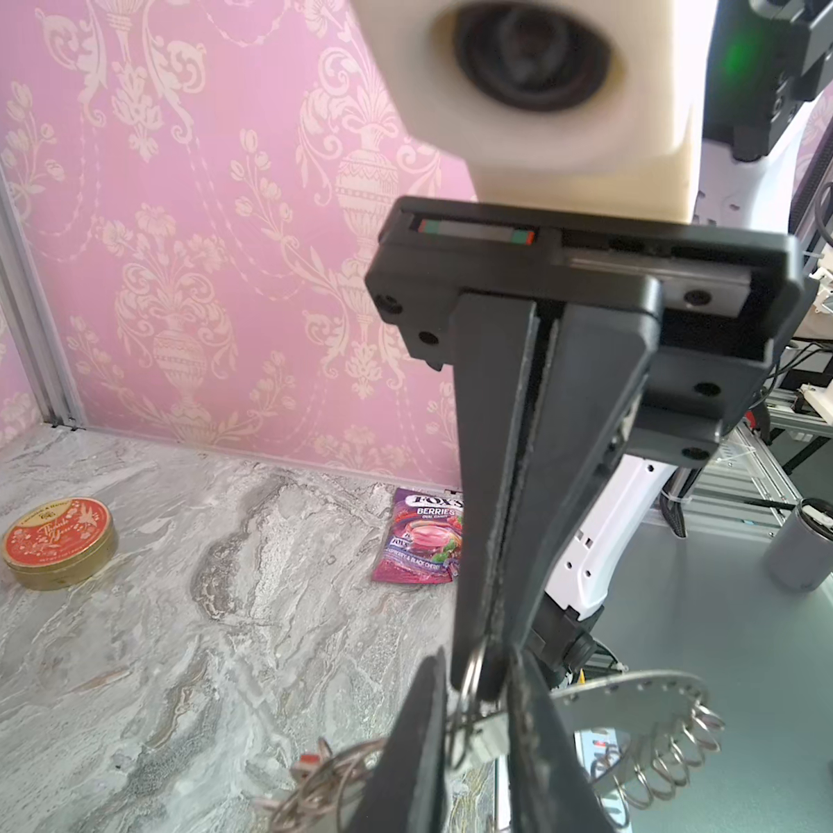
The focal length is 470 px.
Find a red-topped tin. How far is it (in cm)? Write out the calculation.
Pixel: (60, 542)
Endpoints: (44, 504), (75, 583)
Size in pixels = sqrt((75 - 44)^2 + (583 - 504)^2) = 85 px
Real size: about 10.3 cm
Distance = focal length * real size / size in pixels = 470 * 10.3 / 85 = 57.0 cm
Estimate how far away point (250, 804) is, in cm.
41.1
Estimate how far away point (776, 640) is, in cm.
63.6
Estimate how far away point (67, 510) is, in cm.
56.2
